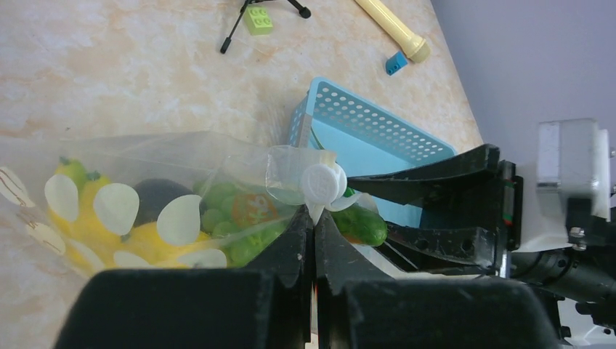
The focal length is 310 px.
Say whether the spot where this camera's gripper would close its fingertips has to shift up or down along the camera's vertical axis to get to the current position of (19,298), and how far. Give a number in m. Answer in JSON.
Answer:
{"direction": "down", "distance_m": 0.090}

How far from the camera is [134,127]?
0.362 metres

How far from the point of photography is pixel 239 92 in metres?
0.447

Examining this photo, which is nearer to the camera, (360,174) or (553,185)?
(553,185)

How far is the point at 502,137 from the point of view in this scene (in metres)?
0.783

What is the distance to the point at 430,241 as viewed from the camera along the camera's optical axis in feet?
0.697

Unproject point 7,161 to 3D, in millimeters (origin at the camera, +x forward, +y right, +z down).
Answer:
(296, -291, -12)

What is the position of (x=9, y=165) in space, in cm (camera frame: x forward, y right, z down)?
(29.5, -28.9, -0.9)

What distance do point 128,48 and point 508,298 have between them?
0.462 metres

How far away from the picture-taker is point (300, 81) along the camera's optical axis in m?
0.512

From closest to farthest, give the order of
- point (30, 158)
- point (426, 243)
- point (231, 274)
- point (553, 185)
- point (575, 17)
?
point (231, 274) → point (553, 185) → point (426, 243) → point (30, 158) → point (575, 17)

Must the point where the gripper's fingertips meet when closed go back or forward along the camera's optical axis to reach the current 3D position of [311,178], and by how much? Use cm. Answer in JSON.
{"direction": "back", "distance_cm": 2.7}

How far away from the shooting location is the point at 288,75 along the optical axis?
1.647 feet

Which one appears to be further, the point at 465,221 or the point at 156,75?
the point at 156,75

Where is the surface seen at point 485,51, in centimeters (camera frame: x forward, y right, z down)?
(78.6, 43.6, -30.9)

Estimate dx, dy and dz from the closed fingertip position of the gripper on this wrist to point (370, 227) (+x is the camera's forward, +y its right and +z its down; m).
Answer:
(0.039, 0.035, 0.012)

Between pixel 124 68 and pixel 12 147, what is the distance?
14.1cm

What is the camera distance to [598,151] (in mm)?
145

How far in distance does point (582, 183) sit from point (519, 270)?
0.335 feet

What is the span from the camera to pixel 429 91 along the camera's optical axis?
2.299ft

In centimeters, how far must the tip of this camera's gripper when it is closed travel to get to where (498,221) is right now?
12.1

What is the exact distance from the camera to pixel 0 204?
285 mm

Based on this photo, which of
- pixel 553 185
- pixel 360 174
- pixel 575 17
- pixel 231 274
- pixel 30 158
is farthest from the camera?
pixel 575 17

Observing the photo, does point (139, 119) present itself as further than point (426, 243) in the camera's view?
Yes

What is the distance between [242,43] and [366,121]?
0.731 ft

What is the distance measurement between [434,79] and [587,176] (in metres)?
0.645

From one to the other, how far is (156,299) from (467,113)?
84.3cm
